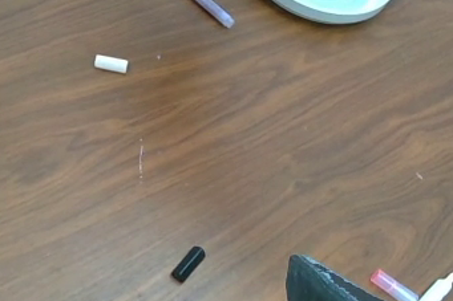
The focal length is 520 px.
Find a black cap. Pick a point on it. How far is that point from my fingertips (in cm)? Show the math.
Where the fingertips would meet: at (135, 267), depth ≈ 14.8 cm
Black cap: at (187, 264), depth ≈ 40.9 cm
Ahead = object depth - fingertip depth = 40.9 - 14.8 = 26.1 cm
Right of the fingertips ≈ 2.7 cm
Down from the fingertips ≈ 4.1 cm
Straight-line distance = √(ahead² + right² + down²) = √(26.1² + 2.7² + 4.1²) = 26.6 cm
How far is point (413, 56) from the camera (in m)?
0.58
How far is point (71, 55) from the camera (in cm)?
49.3
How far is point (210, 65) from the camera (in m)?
0.52
